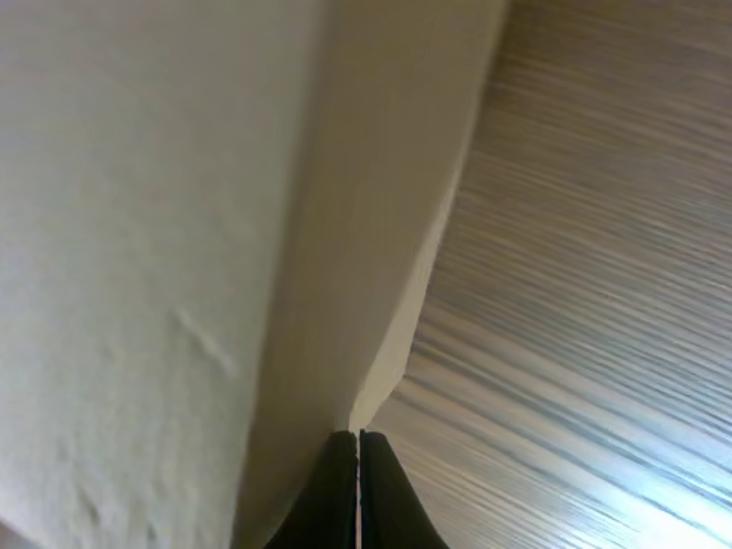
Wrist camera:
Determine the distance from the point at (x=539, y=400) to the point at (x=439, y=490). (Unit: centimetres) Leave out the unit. 5.0
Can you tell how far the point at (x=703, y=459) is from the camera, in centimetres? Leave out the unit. 13.9
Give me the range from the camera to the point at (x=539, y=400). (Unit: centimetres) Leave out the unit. 15.3
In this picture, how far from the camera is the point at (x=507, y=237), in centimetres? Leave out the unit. 14.5
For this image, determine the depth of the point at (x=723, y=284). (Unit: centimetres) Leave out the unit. 12.8
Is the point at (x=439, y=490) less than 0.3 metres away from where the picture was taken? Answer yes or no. Yes
